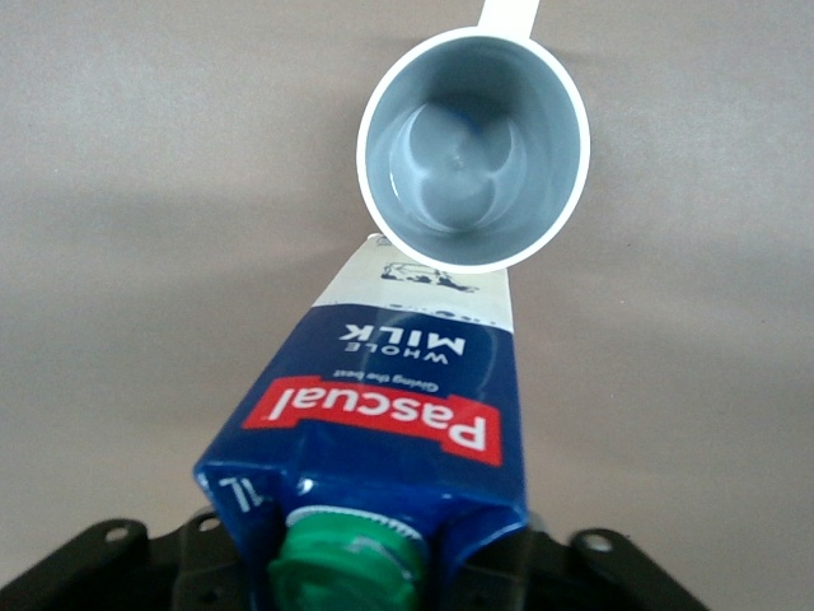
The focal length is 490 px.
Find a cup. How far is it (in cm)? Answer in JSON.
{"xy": [473, 147], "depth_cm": 25.8}
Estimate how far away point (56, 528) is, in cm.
33.9
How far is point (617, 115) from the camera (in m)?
0.253
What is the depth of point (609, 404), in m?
0.294
